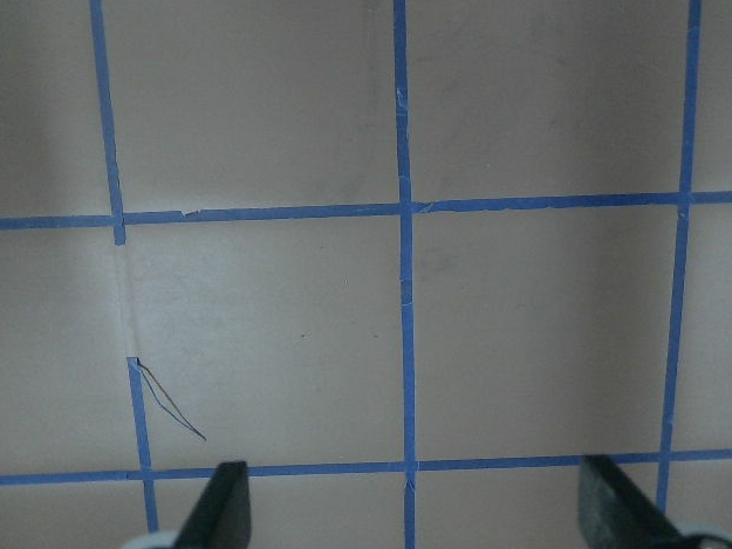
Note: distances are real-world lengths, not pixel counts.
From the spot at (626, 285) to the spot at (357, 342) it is 242 millimeters.
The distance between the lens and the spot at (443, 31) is 439 millimeters.
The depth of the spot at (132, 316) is 484 millimeters.
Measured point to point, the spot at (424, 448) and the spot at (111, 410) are 290 millimeters apart.
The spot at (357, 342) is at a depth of 488 millimeters.
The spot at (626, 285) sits 478 millimeters from the camera.
